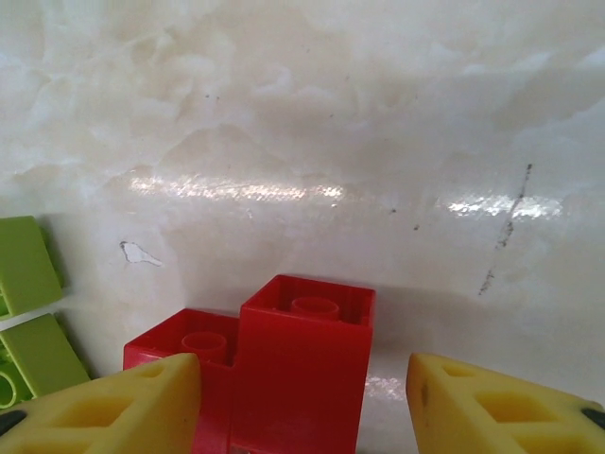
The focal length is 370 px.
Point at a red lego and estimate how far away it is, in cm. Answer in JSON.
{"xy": [305, 330], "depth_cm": 8.6}
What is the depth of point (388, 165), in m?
0.107
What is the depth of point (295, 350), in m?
0.087
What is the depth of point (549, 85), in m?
0.096
